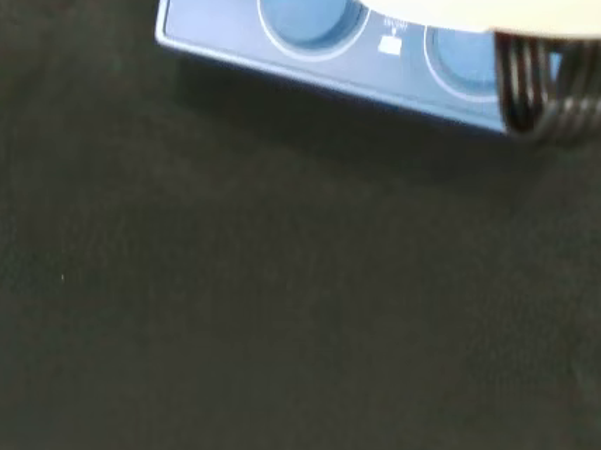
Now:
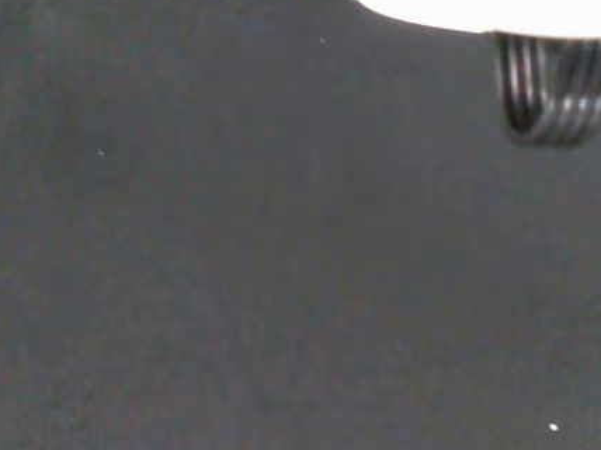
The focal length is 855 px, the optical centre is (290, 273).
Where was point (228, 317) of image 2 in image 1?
[163, 405]
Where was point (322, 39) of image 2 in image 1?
[234, 181]
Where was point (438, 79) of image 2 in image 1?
[325, 209]
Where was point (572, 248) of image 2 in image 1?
[433, 341]
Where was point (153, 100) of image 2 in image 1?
[104, 233]
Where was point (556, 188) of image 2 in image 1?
[420, 293]
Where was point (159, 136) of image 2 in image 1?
[108, 262]
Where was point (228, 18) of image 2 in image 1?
[162, 168]
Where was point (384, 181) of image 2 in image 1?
[284, 291]
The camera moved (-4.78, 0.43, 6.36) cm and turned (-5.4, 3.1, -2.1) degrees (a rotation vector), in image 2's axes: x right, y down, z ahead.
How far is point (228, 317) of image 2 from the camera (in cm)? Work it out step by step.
In image 1: (163, 405)
Lens distortion: small
Corrected for the turn = (163, 405) rotated by (5.4, -3.1, 2.1) degrees = (113, 319)
Disparity in x = 113 - 228 = -115 px
Pixels from centre = 113 - 290 = -177 px
Depth = (focal length · move right - pixels from centre · move ahead) / disparity = (855 · (-4.78) - (-177) · 6.36) / (-115) = (-4086.9 - (-1125.72)) / (-115) = -2961.18 / (-115) = 25.7 cm
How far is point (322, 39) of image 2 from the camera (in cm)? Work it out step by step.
In image 1: (234, 181)
Lens distortion: small
Corrected for the turn = (234, 181) rotated by (5.4, -3.1, 2.1) degrees = (191, 95)
Disparity in x = 191 - 322 = -131 px
Pixels from centre = 191 - 290 = -99 px
Depth = (focal length · move right - pixels from centre · move ahead) / disparity = (855 · (-4.78) - (-99) · 6.36) / (-131) = (-4086.9 - (-629.64)) / (-131) = -3457.26 / (-131) = 26.4 cm
